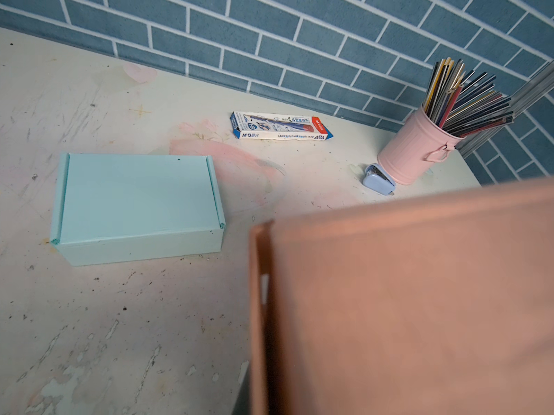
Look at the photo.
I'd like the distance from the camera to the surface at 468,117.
It's 17.4 in away.
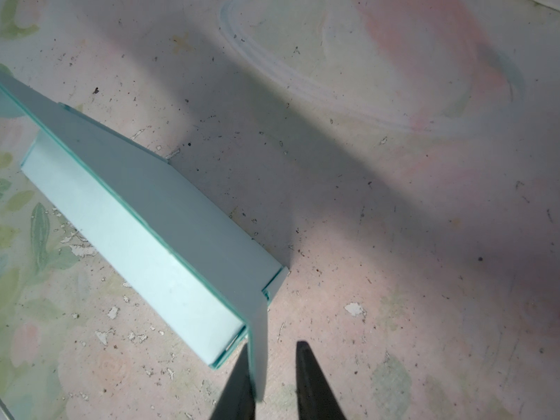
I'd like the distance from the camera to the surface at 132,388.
It's 8.3 in away.
